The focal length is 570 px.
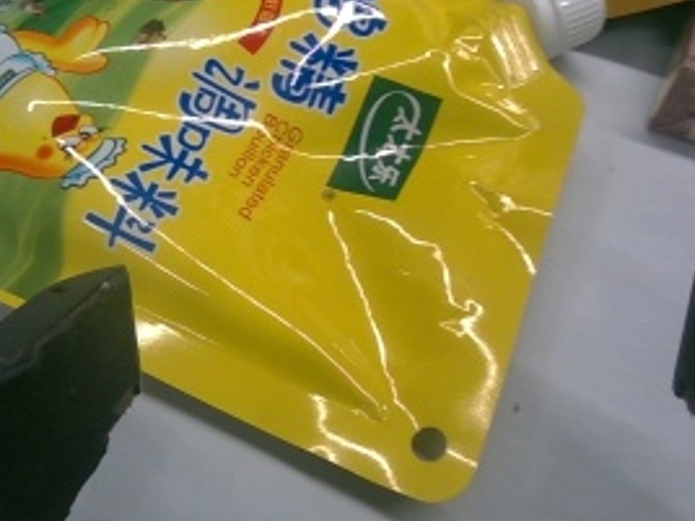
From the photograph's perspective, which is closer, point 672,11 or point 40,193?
point 40,193

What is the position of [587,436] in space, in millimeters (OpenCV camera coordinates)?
(52, 38, 121)

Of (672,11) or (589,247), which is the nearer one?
(589,247)

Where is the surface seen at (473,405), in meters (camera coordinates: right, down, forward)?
(0.025, 0.029, 0.111)

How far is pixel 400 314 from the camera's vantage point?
0.121 metres

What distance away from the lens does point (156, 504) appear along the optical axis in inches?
4.71

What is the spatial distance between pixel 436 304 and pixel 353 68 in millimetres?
69

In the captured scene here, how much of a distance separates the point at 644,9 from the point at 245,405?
153mm

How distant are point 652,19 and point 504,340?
0.419 feet

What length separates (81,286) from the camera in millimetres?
79

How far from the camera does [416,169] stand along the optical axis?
13.9 cm

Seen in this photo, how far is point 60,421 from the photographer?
0.069 metres

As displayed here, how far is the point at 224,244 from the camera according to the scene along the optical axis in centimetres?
13.0

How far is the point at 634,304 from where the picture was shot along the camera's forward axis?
0.441 feet

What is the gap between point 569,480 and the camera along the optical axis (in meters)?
0.117

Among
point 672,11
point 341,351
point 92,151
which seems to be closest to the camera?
point 341,351

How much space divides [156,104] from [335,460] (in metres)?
0.100

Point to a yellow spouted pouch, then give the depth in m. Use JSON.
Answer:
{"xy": [263, 177], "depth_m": 0.140}
